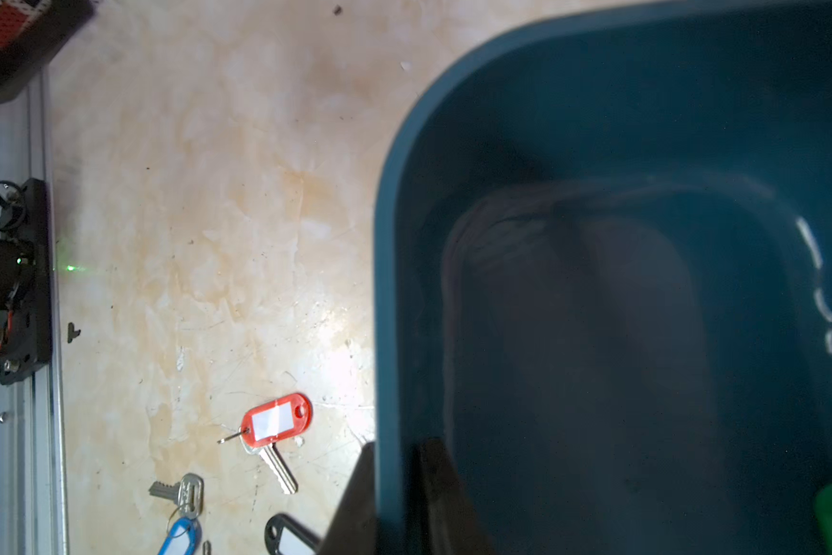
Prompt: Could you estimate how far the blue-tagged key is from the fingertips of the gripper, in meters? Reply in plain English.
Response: Distance from the fingertips to the blue-tagged key: 0.224 m.

